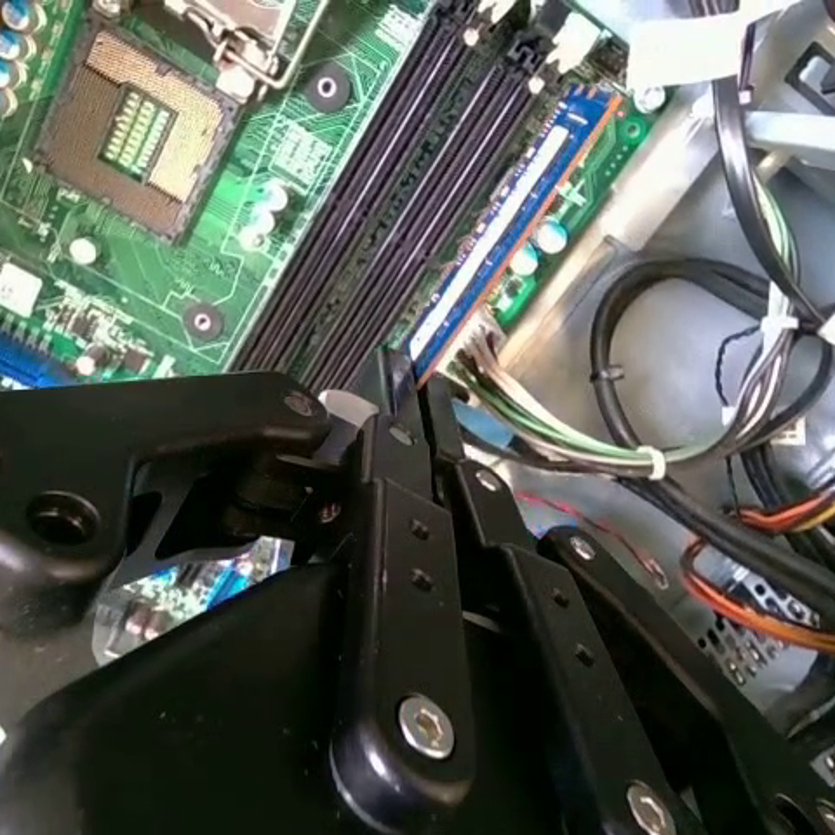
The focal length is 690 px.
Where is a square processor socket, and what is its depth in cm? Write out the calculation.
Location: (136, 134)
Opposite edges: (97, 197), (171, 67)
Size in pixels = √((171 - 97)² + (197 - 67)²) = 150 px
Physical size ≈ 4.0 cm
Depth = focal length × physical size / size in pixels = 690 × 4.0 / 150 = 18.4 cm
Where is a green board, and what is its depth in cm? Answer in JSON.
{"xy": [16, 216], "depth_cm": 19.2}
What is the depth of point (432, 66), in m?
0.175
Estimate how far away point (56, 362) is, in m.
0.209
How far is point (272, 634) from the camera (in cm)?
7.3
